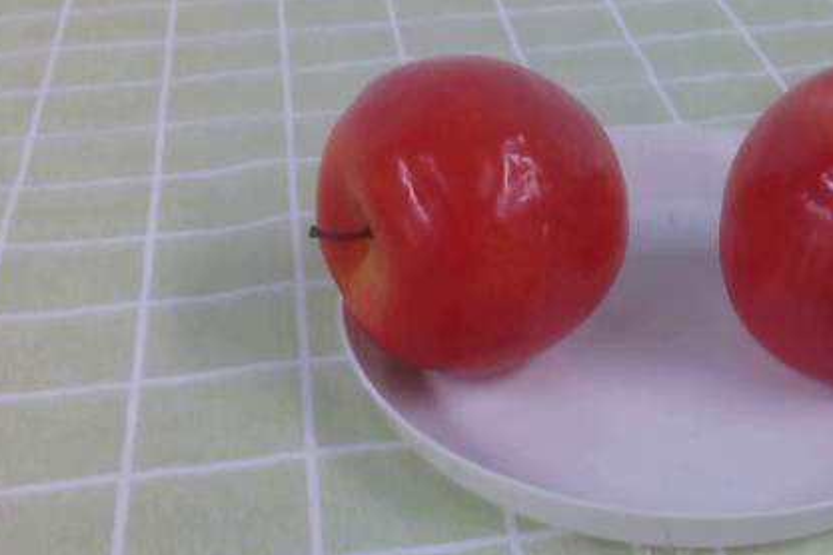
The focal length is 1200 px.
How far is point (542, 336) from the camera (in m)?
0.31
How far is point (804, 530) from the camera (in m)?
0.28
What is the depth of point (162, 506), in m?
0.31
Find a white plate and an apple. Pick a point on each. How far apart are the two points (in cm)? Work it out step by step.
White plate: pixel (654, 432), depth ≈ 31.8 cm
Apple: pixel (472, 222), depth ≈ 28.1 cm
Offset across the image ≈ 6.8 cm
Depth offset = 31.8 − 28.1 = 3.7 cm
Straight-line distance = √(offset across the image² + depth offset²) = √(6.8² + 3.7²) = 7.7 cm
